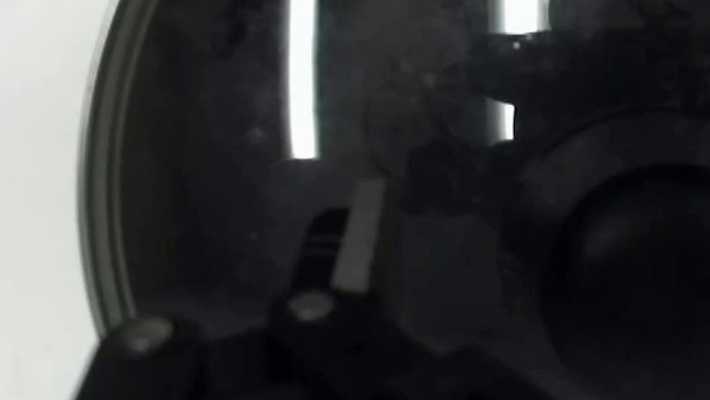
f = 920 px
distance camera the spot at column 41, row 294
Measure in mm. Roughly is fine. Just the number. 360
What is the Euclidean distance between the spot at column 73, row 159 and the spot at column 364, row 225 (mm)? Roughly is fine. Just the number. 229
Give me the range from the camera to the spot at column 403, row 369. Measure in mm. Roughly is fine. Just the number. 102
